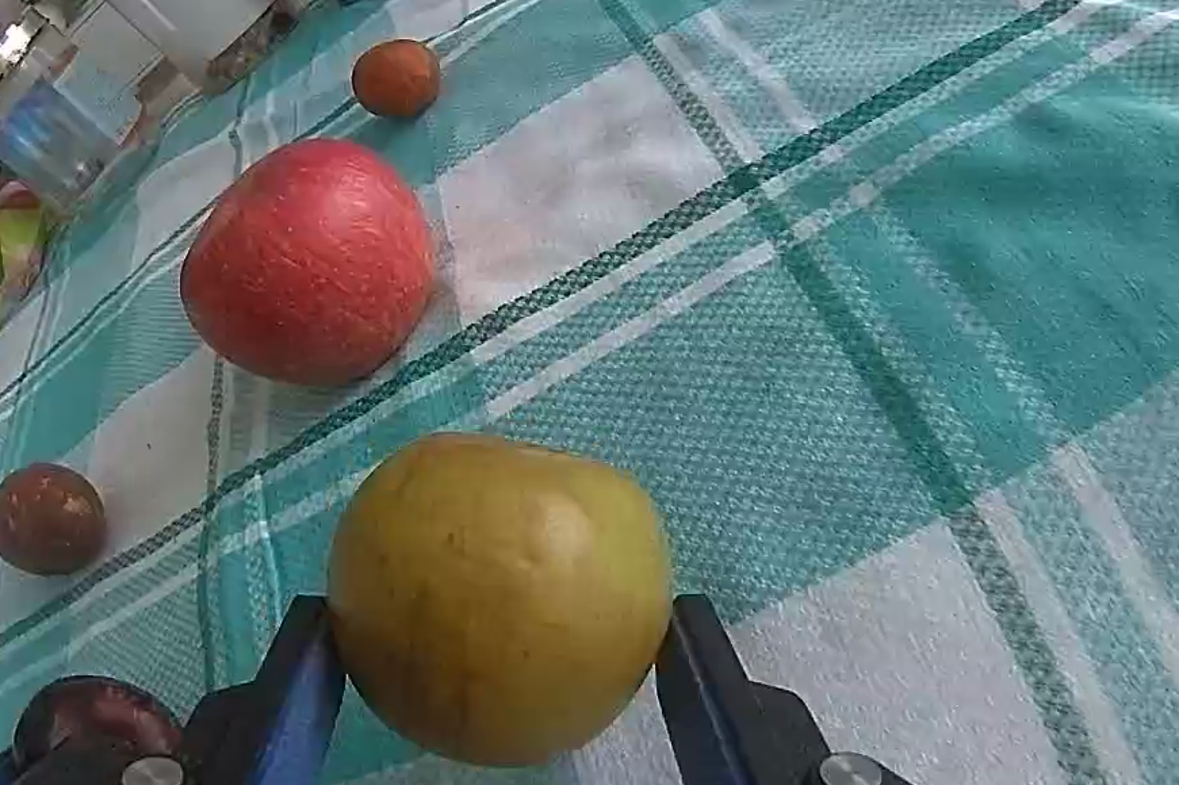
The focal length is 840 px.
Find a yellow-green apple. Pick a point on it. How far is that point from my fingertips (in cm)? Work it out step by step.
Where the fingertips would meet: at (502, 633), depth ≈ 12.9 cm
Yellow-green apple: at (501, 596), depth ≈ 9.4 cm
Ahead = object depth − fingertip depth = 9.4 − 12.9 = -3.5 cm
Right of the fingertips ≈ 0.0 cm
Down from the fingertips ≈ -1.4 cm
Straight-line distance = √(ahead² + right² + down²) = √((-3.5)² + 0.0² + (-1.4)²) = 3.8 cm
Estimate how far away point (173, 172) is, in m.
0.420
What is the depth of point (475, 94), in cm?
27.7
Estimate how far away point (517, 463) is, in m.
0.102
